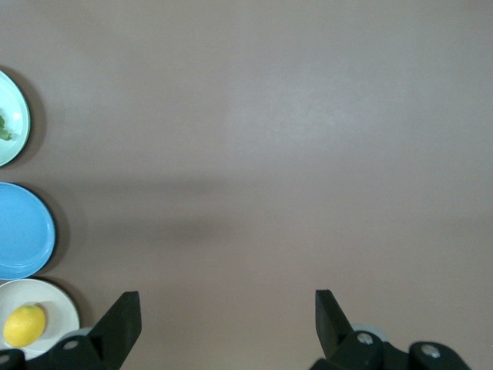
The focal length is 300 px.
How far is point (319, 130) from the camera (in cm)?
56.5
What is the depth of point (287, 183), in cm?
58.1
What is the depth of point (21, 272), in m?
0.597
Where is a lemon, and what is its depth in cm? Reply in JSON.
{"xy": [26, 323], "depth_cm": 56.3}
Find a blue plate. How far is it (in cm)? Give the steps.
Pixel: (26, 221)
Edge pixels: (27, 190), (27, 276)
Apparent size = 276 - 190 = 86 px
True size ≈ 17.6 cm
Distance from the camera = focal length × true size / apparent size = 300 × 17.6 / 86 = 61.4 cm
